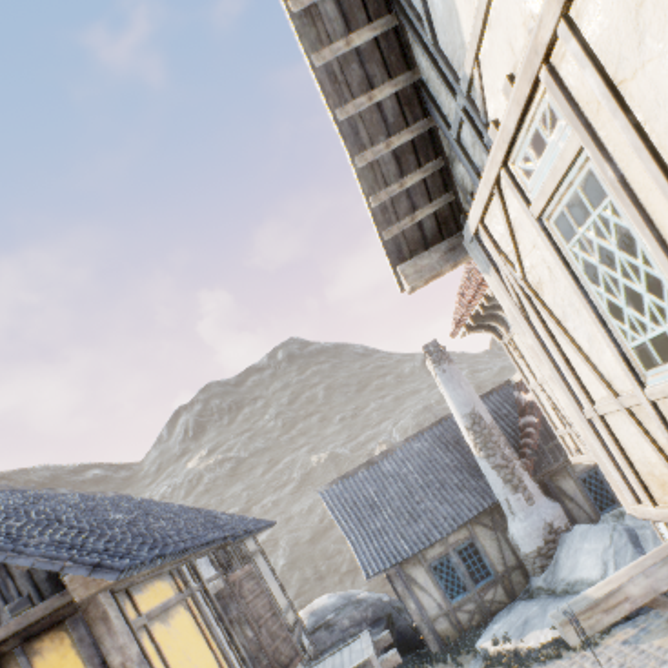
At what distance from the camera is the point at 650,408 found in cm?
366

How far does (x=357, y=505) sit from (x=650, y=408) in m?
15.2

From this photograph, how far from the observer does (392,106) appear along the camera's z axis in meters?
5.46

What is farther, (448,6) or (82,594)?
(82,594)

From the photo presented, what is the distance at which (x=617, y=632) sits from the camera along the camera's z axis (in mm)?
11141

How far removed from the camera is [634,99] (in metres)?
2.68

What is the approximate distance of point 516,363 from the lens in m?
9.64

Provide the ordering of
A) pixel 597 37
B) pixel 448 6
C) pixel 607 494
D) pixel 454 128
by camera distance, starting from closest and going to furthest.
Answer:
1. pixel 597 37
2. pixel 448 6
3. pixel 454 128
4. pixel 607 494

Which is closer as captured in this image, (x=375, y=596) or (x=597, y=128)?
(x=597, y=128)

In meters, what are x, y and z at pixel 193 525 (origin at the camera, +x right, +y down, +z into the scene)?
(-2.56, 3.61, 10.70)

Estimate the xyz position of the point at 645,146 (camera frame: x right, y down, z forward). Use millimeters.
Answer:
(1428, -832, 2681)

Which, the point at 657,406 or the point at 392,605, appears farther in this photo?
the point at 392,605

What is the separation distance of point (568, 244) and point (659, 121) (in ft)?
4.22

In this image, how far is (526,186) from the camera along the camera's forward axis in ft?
13.1

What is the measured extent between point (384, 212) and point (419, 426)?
69.2m

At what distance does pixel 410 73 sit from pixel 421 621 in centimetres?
1502

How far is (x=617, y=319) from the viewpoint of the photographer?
143 inches

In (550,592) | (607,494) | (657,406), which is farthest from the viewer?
(607,494)

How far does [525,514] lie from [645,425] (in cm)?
1277

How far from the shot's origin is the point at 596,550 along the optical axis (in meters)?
13.3

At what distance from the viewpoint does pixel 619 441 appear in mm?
4438

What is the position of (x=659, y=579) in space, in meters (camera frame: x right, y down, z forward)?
(2.26, 1.70, 3.63)

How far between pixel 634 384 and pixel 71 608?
5595mm
